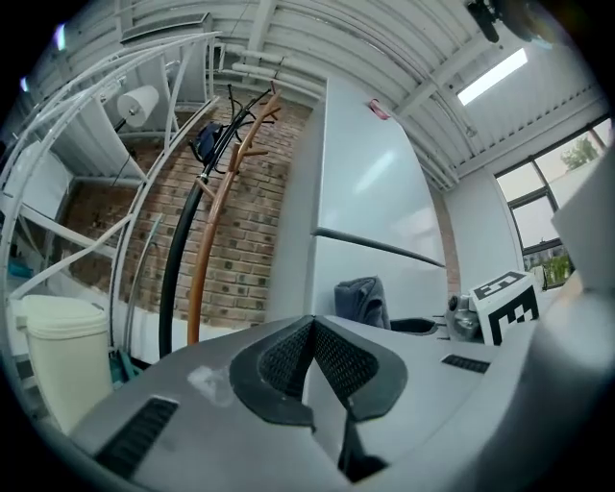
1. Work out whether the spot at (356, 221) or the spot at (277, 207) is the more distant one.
Farther: the spot at (277, 207)
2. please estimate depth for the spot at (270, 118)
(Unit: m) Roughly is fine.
Close to 1.04 metres.
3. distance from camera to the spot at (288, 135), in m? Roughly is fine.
About 1.07 metres.
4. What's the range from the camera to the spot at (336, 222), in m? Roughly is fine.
0.23 metres or so.
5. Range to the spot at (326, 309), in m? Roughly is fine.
Its depth is about 0.19 metres.
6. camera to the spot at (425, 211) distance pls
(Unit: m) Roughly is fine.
The spot at (425, 211) sits about 0.41 metres away.
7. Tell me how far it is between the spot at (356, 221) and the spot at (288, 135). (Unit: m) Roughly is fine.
My estimate is 1.26 metres.
